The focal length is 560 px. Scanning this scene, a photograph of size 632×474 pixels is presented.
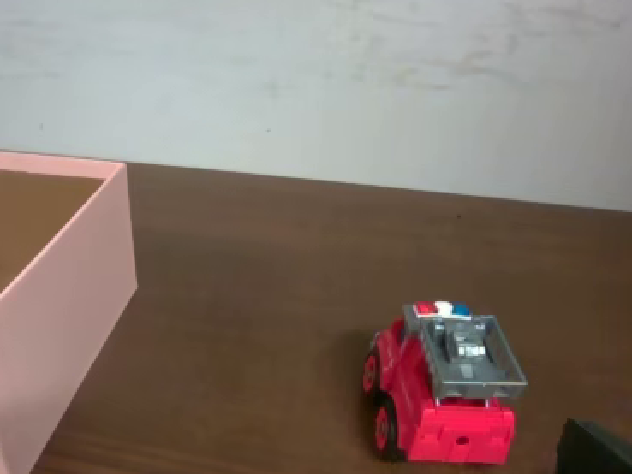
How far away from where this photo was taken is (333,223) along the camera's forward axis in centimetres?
53.9

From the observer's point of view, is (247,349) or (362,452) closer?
(362,452)

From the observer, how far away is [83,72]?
59.9 cm

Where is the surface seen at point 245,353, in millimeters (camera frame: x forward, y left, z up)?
(365, 47, -77)

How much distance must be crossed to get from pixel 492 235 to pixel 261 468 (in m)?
0.347

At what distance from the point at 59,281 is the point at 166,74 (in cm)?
37.6

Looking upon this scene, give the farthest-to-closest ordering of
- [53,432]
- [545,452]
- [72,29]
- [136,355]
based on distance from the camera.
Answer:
[72,29], [136,355], [545,452], [53,432]

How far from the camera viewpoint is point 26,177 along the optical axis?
1.235 feet

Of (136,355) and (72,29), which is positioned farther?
(72,29)

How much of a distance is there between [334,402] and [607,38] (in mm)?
436

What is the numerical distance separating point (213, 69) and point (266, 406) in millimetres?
395

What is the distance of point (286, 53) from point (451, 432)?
1.415 feet

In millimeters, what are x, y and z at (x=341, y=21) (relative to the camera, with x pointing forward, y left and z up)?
(559, -24, 213)

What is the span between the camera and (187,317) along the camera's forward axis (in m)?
0.391

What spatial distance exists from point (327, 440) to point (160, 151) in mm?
437

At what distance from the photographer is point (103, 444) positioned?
288 mm

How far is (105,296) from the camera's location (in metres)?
0.350

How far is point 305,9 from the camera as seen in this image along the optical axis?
0.558 meters

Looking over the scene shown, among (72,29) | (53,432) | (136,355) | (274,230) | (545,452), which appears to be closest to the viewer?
(53,432)

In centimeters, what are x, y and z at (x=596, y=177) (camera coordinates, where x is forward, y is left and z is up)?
(61.4, -29.1, 6.2)

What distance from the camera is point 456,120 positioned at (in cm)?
59.4

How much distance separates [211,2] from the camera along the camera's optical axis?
561mm

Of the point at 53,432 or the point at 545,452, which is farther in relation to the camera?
the point at 545,452
